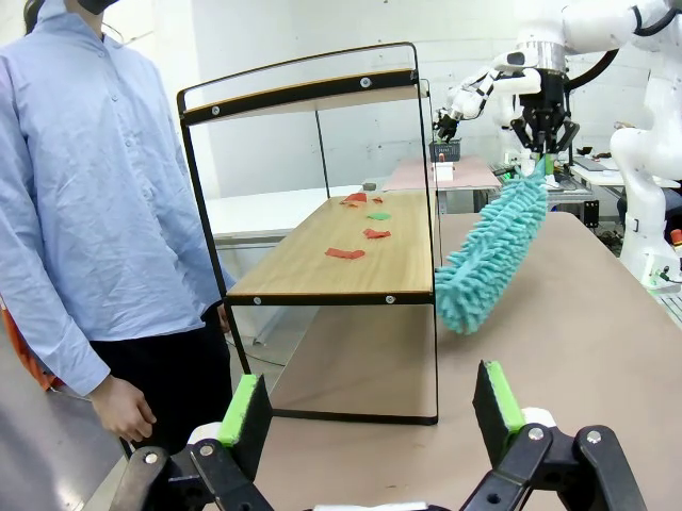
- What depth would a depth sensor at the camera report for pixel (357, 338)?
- In camera coordinates, pixel (357, 338) has a depth of 1.8 ft.
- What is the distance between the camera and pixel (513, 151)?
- The camera is separated from pixel (513, 151) by 7.9 ft.
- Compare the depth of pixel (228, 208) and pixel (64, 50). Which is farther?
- Out of pixel (228, 208) and pixel (64, 50), the one further from the camera is pixel (228, 208).
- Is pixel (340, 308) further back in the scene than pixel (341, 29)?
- No
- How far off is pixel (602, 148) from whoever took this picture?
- From where the picture was taken, pixel (602, 148) is about 9.4 ft away.
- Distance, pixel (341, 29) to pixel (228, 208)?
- Pixel (228, 208) lies at a distance from pixel (341, 29) of about 8.1 ft.
